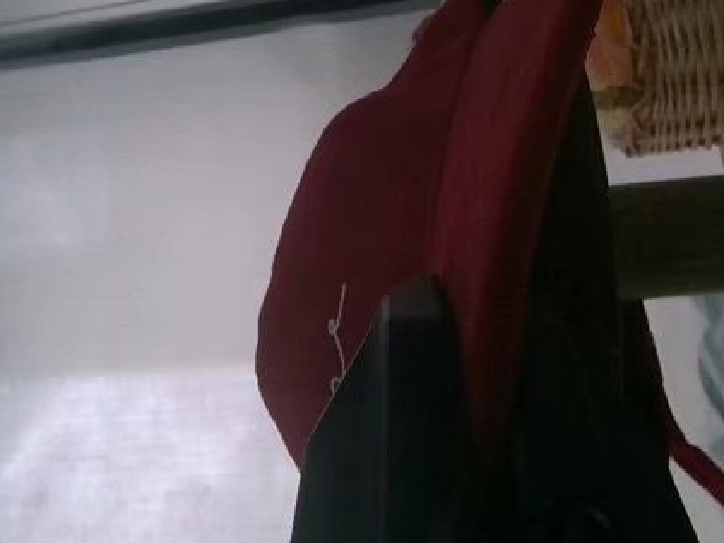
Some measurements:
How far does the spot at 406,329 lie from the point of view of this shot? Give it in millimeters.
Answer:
Looks like 72 mm.
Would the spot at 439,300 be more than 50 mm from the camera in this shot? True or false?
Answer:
True.
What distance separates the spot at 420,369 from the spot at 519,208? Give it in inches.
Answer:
That's roughly 0.8 in.
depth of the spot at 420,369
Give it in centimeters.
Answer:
Roughly 6.9 cm from the viewpoint.
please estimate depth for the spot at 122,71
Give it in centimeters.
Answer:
I'd estimate 81.6 cm.
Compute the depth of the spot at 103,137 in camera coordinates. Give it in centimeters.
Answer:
It's about 81.8 cm away.
